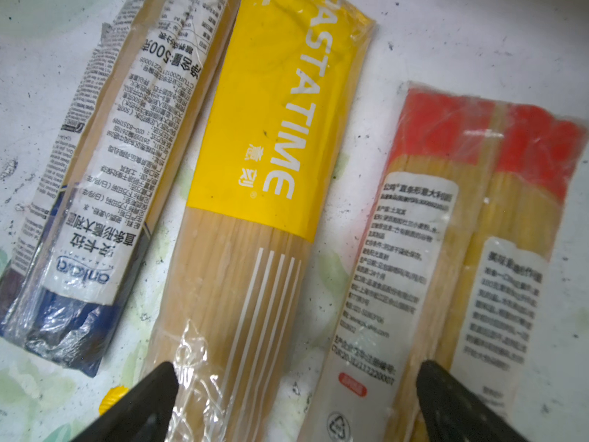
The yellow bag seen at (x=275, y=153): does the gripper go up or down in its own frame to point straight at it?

up

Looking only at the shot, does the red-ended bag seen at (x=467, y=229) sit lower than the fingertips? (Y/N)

N

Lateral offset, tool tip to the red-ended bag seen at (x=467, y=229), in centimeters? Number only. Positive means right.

7.7

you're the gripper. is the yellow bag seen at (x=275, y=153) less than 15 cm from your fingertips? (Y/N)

Y

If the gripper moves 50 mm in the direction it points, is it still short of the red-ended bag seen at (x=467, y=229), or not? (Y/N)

N

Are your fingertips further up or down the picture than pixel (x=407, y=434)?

up

